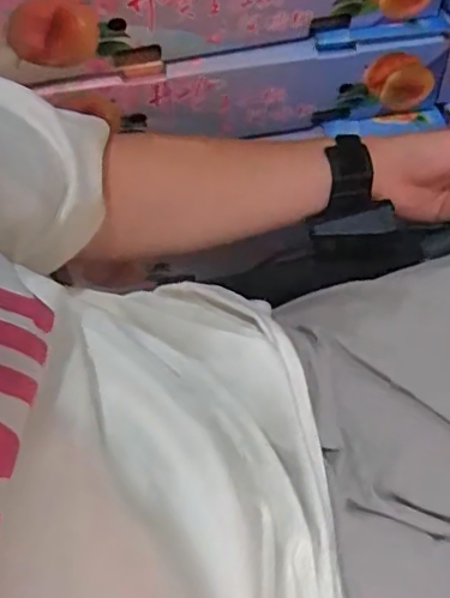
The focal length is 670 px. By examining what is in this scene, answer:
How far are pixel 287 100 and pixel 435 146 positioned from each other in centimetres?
16.2

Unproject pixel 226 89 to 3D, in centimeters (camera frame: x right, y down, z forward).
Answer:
(0.1, -19.8, 61.8)

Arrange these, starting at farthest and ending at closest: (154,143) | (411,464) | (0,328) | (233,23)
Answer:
(233,23), (154,143), (411,464), (0,328)

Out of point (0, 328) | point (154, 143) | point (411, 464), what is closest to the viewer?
point (0, 328)

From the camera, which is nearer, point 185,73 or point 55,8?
point 55,8

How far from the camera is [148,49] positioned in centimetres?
57.4

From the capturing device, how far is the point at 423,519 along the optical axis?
15.49 inches

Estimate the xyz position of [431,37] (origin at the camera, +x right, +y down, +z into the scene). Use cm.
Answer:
(19.9, -25.2, 61.2)

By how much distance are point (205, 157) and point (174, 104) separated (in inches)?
5.05

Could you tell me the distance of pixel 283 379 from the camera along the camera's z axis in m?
0.422

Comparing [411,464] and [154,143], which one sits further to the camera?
[154,143]

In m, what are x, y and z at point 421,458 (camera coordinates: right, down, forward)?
(0.119, 0.095, 0.411)

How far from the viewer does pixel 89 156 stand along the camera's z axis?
0.460m

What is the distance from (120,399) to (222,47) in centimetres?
36.6

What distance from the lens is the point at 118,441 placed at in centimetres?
33.8

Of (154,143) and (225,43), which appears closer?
(154,143)

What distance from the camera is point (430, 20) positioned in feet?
1.977

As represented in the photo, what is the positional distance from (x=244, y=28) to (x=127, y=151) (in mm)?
171

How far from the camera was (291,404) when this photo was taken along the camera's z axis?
41.5 cm

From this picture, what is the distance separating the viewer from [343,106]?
2.114 feet

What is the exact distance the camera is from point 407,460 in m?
0.410

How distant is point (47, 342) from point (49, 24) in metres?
0.342

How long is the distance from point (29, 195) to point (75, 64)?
0.746 feet
